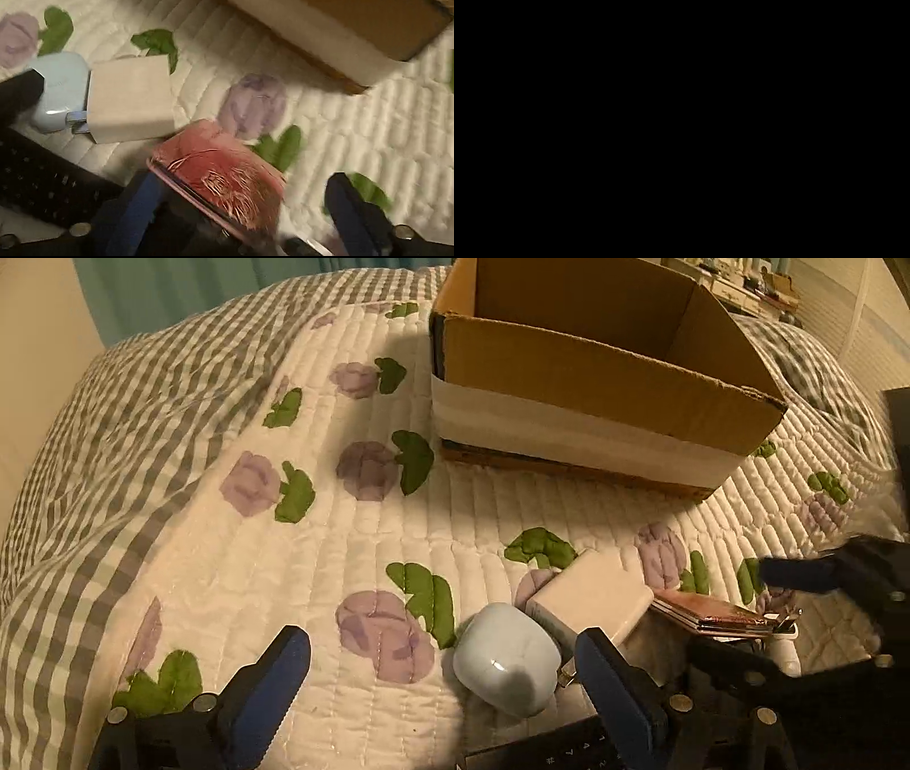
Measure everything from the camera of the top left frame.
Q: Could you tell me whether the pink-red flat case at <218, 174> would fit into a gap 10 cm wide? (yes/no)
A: yes
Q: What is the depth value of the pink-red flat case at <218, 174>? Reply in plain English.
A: That's 12.6 cm.
